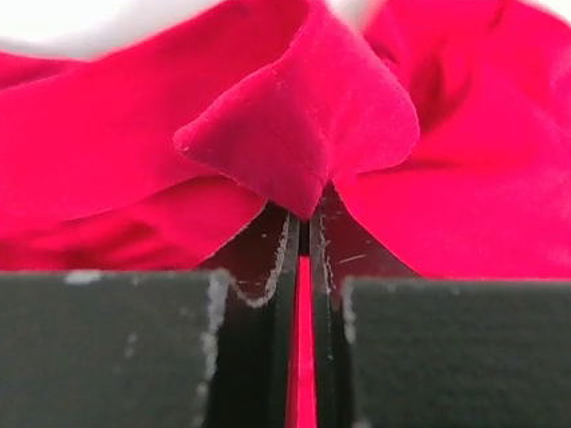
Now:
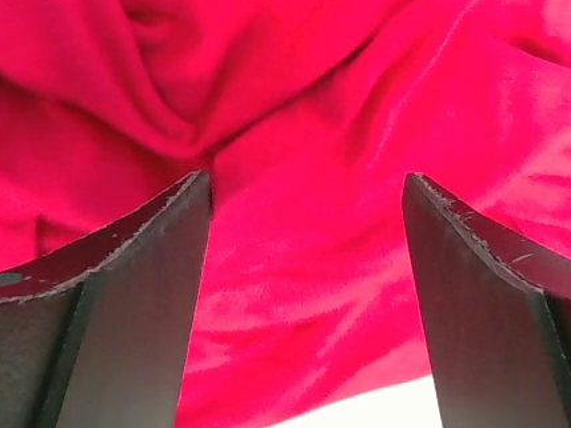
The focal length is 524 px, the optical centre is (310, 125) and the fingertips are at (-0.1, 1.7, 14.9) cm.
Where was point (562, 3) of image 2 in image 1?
[563, 89]
